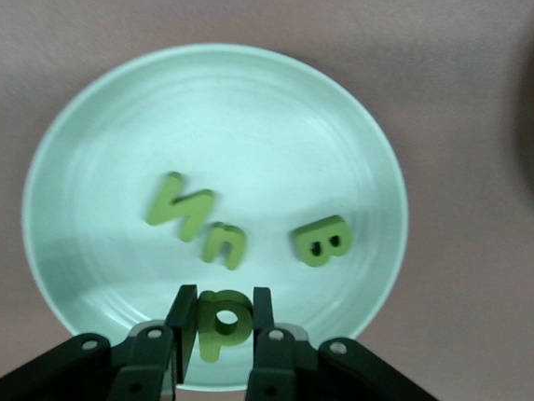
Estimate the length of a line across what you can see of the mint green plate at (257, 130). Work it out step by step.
Real size ≈ 19.1 cm
Edge pixels: (24, 191), (406, 196)
Size in pixels = √((406 - 24)² + (196 - 191)²) = 382 px
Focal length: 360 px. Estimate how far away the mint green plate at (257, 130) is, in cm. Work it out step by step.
Distance = focal length · real size / size in pixels = 360 · 19.1 / 382 = 18.0 cm
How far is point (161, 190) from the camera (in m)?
0.197
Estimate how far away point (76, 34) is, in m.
0.180
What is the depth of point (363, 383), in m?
0.094
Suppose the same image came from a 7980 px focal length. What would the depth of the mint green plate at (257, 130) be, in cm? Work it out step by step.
Distance = focal length · real size / size in pixels = 7980 · 19.1 / 382 = 399.0 cm
